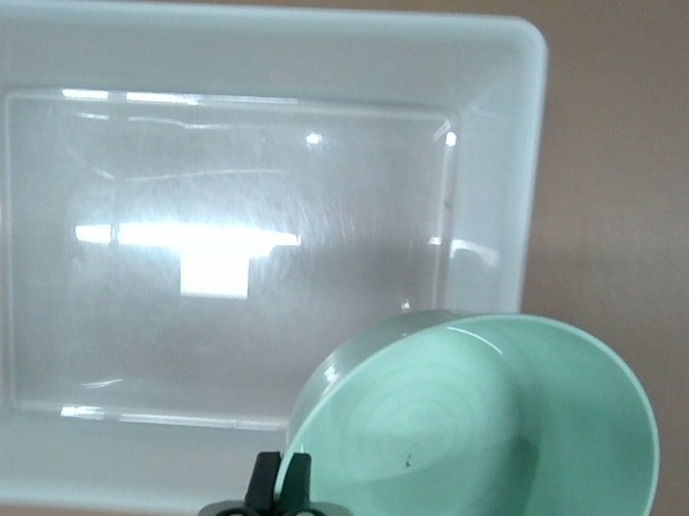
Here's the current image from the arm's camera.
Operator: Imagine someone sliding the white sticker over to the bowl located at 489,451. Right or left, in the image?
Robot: right
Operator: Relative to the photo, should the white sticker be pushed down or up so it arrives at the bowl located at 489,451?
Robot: down
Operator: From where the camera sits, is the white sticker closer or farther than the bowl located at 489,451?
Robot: farther
